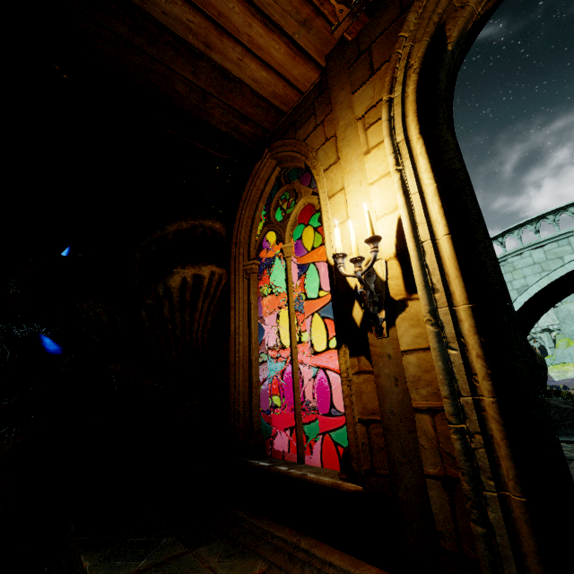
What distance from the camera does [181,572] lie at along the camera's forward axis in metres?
2.47

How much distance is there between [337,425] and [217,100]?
6.22m

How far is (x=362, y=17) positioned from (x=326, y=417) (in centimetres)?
629

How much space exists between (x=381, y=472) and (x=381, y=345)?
94 cm

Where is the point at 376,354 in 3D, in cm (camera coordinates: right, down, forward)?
(70, 53, 224)

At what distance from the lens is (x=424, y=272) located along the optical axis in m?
2.00

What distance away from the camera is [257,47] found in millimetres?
3361

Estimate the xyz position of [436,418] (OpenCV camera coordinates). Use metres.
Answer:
(0.95, 0.84, 1.83)

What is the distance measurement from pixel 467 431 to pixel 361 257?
1.31 meters

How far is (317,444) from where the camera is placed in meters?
4.90

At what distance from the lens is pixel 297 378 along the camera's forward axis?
3418 mm

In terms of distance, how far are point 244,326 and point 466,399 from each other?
121 inches

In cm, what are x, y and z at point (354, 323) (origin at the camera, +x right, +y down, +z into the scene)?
(61, 33, 258)

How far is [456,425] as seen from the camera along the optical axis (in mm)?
1671

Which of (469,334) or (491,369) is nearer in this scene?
(491,369)

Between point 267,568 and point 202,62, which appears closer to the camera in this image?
point 267,568

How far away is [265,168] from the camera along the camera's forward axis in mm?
4523

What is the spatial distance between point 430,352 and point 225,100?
4.05 meters

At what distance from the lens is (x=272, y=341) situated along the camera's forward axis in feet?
16.3

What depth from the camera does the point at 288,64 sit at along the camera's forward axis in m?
3.55

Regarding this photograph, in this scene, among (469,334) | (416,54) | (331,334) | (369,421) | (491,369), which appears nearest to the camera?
(491,369)

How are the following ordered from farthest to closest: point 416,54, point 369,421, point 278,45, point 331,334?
point 331,334, point 278,45, point 416,54, point 369,421

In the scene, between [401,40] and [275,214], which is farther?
[275,214]
